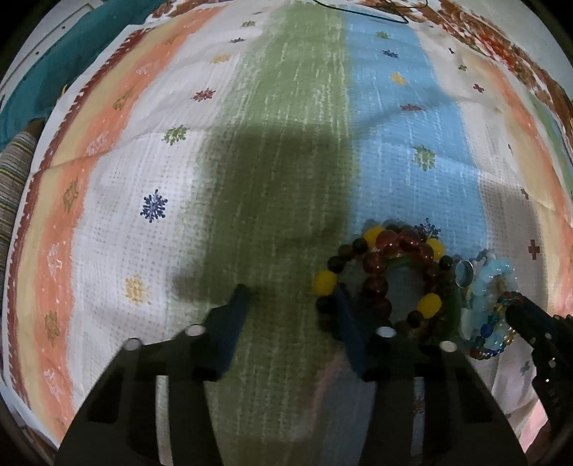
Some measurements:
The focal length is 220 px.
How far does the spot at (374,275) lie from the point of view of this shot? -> Maybe 10.7 cm.
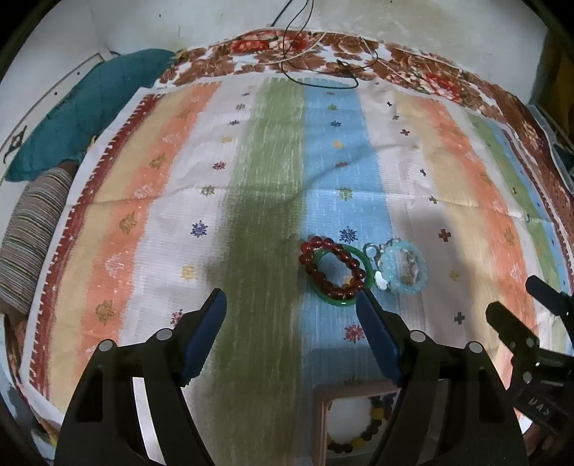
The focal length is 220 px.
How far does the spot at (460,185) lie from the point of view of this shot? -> Maybe 30.0 cm.
